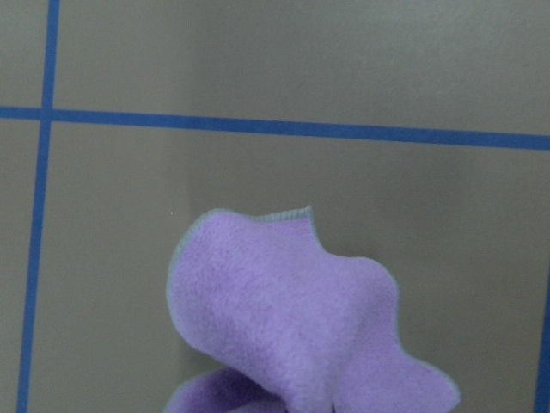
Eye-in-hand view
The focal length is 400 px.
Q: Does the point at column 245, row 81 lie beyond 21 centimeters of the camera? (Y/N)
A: Y
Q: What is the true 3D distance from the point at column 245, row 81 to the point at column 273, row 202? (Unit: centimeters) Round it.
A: It comes to 10 centimeters.
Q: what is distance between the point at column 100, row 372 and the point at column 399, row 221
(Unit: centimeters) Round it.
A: That's roughly 28 centimeters.
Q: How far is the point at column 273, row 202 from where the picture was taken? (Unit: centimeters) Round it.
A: Close to 31 centimeters.
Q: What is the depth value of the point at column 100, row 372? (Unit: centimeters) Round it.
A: 33 centimeters or so.
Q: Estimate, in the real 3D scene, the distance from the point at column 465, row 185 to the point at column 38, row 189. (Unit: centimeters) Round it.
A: About 35 centimeters.
